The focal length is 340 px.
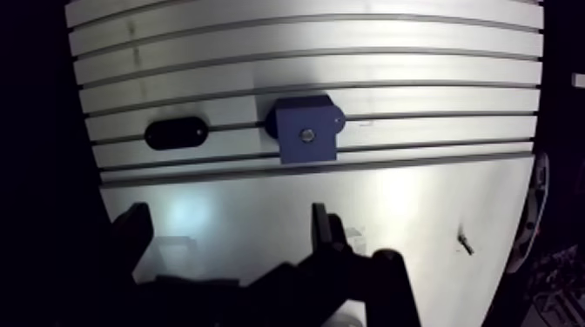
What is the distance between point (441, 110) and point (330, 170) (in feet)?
0.67

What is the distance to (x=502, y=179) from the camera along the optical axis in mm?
513

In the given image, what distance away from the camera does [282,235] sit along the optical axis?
1.832ft

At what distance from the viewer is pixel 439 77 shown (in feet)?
1.50

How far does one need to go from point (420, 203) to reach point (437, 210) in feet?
0.14

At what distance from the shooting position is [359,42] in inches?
17.31

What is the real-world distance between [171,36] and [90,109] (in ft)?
0.61

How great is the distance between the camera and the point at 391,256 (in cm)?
11.8

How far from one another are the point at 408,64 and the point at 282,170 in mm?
252

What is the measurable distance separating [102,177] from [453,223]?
2.092 ft

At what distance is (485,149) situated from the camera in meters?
0.51

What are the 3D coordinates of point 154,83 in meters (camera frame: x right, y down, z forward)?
(-0.203, -0.134, 0.462)

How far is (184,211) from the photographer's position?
540mm

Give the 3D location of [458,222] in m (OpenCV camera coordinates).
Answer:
(0.309, 0.091, 0.550)

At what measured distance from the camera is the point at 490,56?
442 millimetres

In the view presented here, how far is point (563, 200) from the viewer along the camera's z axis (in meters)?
1.59

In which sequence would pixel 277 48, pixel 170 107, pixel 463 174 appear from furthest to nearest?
pixel 463 174
pixel 170 107
pixel 277 48

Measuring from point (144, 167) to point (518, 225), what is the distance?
723 mm

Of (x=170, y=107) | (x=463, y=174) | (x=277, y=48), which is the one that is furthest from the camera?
(x=463, y=174)

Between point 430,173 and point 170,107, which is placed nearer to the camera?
point 170,107

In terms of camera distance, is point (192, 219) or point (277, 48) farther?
point (192, 219)

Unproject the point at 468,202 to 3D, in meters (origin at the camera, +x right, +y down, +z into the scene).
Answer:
(0.321, 0.053, 0.533)
